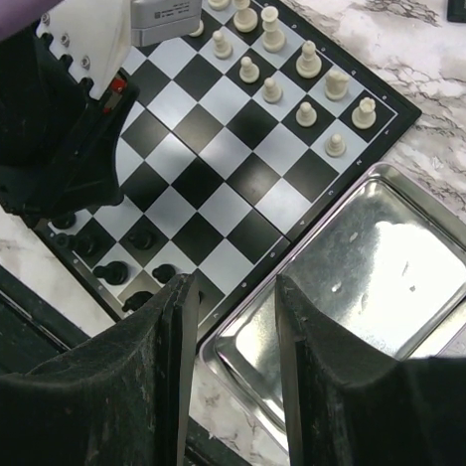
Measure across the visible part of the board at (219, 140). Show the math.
Actual size ≈ 28.0 cm
Edges: (82, 283), (323, 34)
Size in the image = sqrt((323 - 82)^2 + (283 - 34)^2) = 347 px
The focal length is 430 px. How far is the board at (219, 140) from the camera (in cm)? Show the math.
Distance from the camera = focal length * actual size / size in the image = 430 * 28.0 / 347 = 34.7 cm
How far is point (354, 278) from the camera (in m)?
0.330
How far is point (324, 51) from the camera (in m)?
0.344
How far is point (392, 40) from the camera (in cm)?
35.4
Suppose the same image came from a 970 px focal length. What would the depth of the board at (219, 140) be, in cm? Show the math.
Distance from the camera = focal length * actual size / size in the image = 970 * 28.0 / 347 = 78.3 cm
